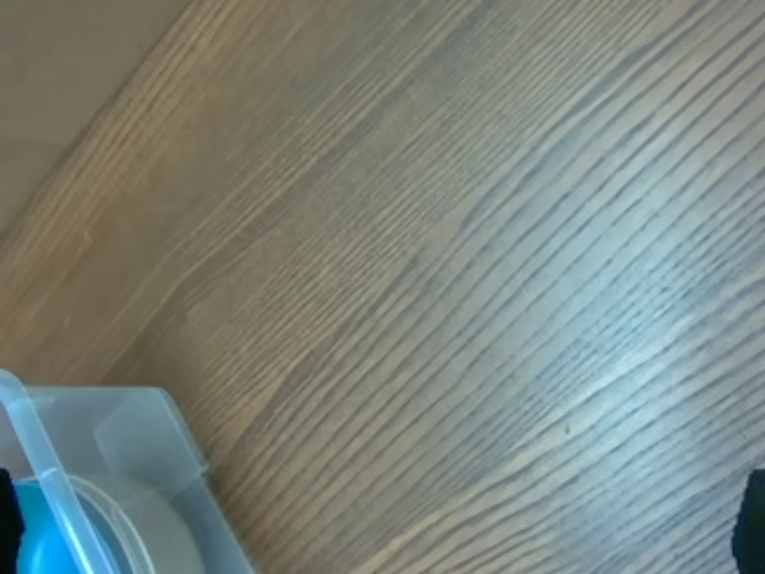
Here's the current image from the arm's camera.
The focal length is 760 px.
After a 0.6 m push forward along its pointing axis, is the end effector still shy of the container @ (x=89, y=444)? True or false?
false
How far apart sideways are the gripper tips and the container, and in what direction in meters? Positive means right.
-0.175
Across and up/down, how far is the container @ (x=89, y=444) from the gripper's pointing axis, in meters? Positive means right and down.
-0.175, 0.244
